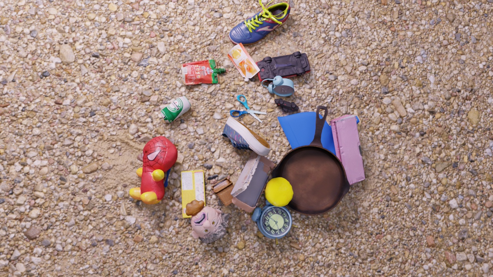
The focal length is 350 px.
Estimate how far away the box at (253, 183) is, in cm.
111.4
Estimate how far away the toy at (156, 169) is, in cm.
112.1
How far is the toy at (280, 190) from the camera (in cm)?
112.9
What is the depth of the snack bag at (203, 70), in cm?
122.9
